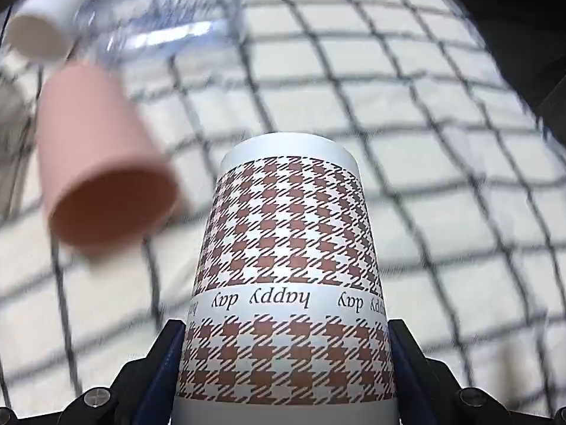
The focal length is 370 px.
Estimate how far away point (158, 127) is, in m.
0.232
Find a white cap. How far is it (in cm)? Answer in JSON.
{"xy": [43, 24], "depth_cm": 20.5}
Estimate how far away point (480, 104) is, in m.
0.259
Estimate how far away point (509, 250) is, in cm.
21.2
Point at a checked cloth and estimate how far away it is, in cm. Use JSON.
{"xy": [437, 164], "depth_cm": 23.3}
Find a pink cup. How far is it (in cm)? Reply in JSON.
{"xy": [93, 170], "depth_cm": 14.0}
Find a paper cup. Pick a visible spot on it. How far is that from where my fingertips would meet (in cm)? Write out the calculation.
Where the fingertips would meet: at (283, 328), depth ≈ 13.1 cm
Paper cup: at (286, 306), depth ≈ 8.3 cm
Forward = object depth - fingertip depth = 8.3 - 13.1 = -4.8 cm
Right of the fingertips ≈ 0.1 cm
Down from the fingertips ≈ -1.8 cm
Distance = √(forward² + right² + down²) = √((-4.8)² + 0.1² + (-1.8)²) = 5.1 cm
